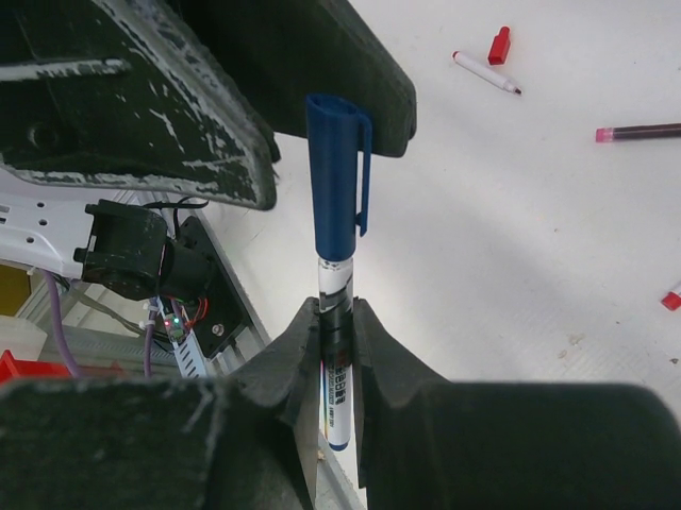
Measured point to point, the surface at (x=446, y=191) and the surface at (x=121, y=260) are 306 mm apart.
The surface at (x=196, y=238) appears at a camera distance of 531 mm.
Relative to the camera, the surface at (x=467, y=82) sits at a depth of 394 mm.
